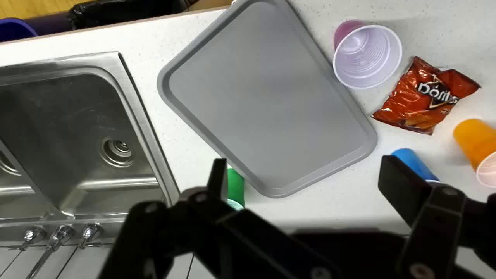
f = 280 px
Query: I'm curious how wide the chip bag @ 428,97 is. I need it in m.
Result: 0.104 m
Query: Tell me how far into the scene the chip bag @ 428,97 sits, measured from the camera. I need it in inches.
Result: 19.5 in
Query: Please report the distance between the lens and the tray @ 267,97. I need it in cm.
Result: 57.0 cm
